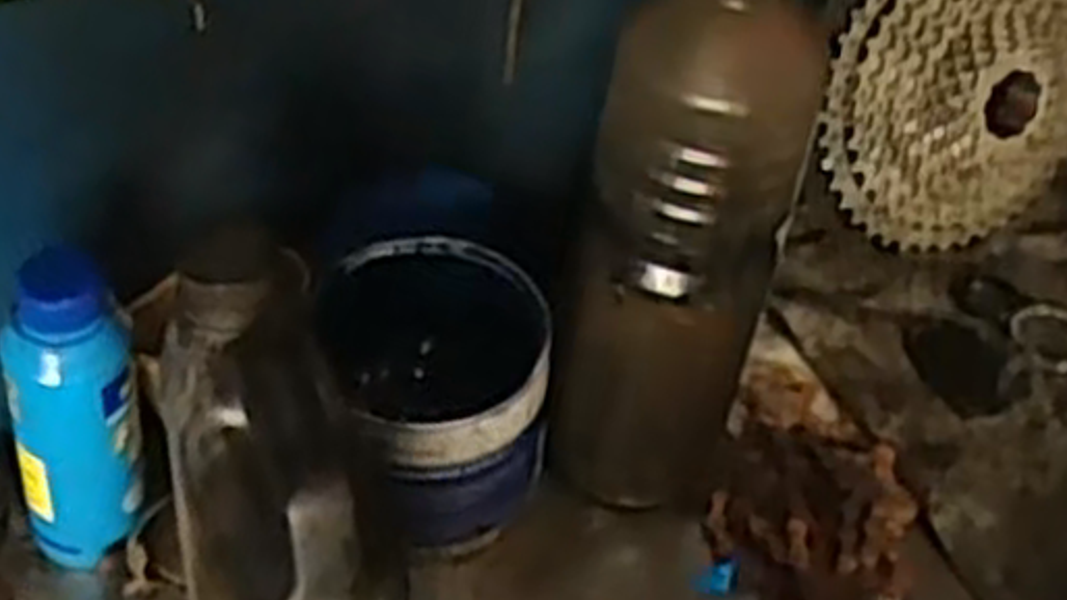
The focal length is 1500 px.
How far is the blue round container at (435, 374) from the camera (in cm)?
63.7
